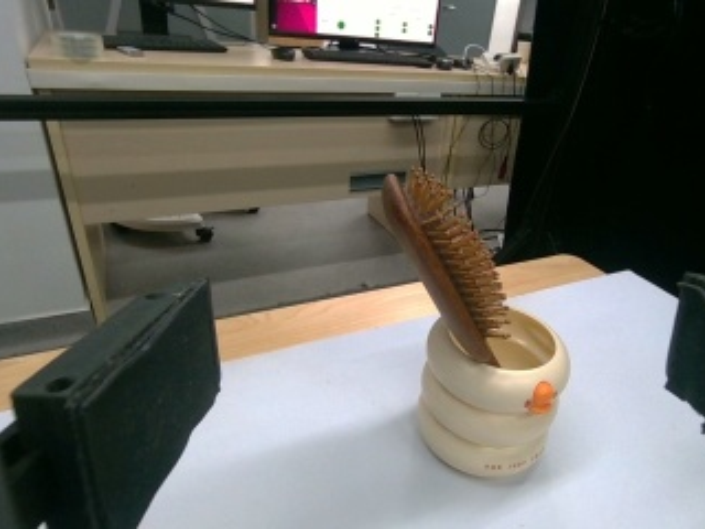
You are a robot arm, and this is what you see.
What's the distance to the spot at pixel (254, 371) from the camera position? Answer in centimeters. Digits only.
43.7
Which has the lower depth value, the spot at pixel (7, 419) or the spot at pixel (23, 265)?
spot at pixel (7, 419)
what depth is the spot at pixel (267, 362) at
Answer in centimeters. Digits only.
44.8
As seen in the photo, which lies farther from the camera: the spot at pixel (250, 342) or the spot at pixel (230, 148)?
spot at pixel (230, 148)
How far is the spot at pixel (73, 162) away from the spot at pixel (267, 362)? Answer in centimeters. Digits only.
110.7
distance camera the spot at pixel (73, 162)
Answer in centimeters. Digits only.
128.4
